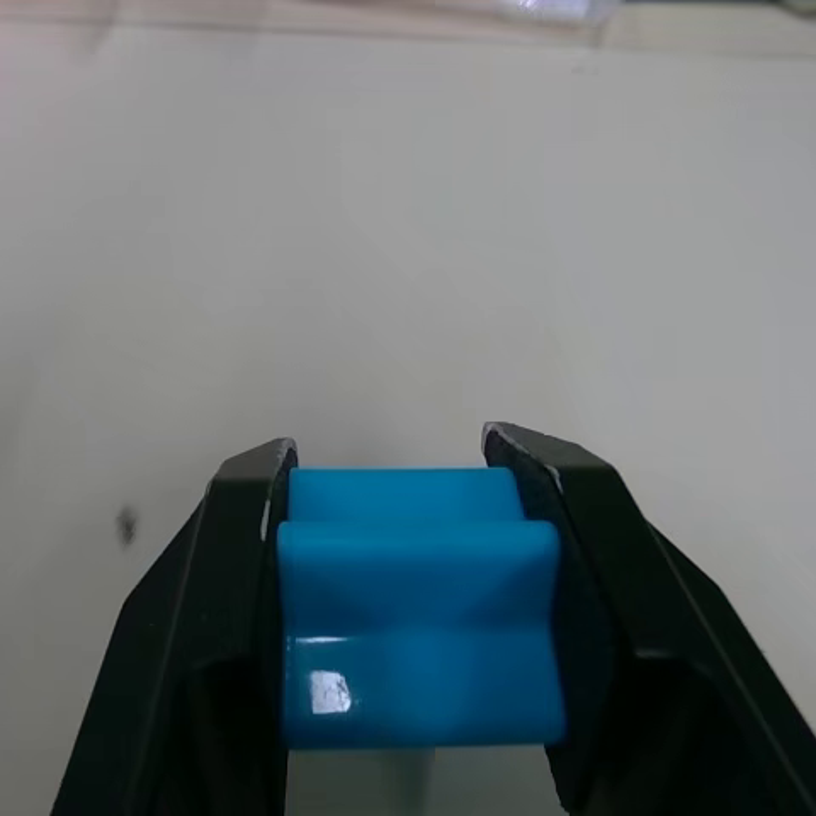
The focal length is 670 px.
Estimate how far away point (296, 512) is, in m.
0.076
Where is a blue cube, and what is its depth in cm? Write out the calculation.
Position in the image: (420, 629)
Edges: (417, 472), (425, 747)
Span in the image = √((425 − 417)² + (747 − 472)²) = 275 px
Real span ≈ 3.1 cm
Distance from the camera = focal length × real span / span in the image = 670 × 3.1 / 275 = 7.6 cm
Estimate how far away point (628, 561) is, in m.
0.061
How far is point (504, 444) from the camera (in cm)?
9.0
